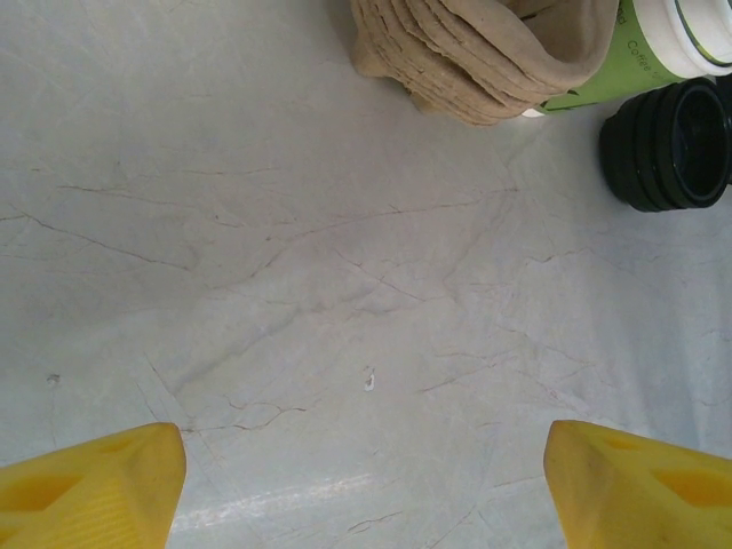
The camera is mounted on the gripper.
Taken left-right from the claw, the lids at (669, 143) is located 0.204 m to the right.
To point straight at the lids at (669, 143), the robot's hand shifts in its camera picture up.
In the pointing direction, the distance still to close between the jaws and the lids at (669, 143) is 0.233 m.
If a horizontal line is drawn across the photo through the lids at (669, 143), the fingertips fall below it.
